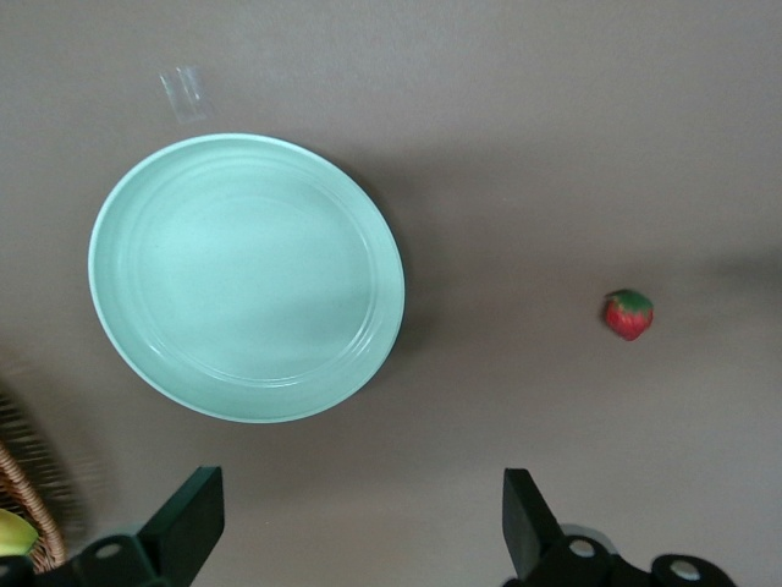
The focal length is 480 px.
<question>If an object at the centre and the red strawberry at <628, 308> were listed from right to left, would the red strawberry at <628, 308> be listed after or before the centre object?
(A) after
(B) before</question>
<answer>(B) before</answer>
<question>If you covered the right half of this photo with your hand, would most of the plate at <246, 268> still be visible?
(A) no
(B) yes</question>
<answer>(B) yes</answer>
